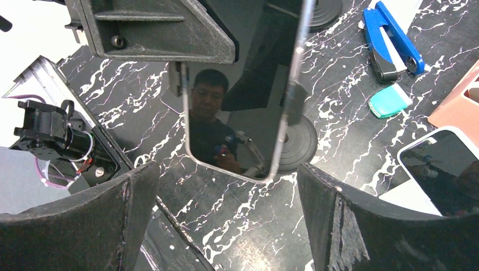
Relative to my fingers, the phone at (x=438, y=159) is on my right.
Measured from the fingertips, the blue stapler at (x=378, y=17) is 45 cm away.
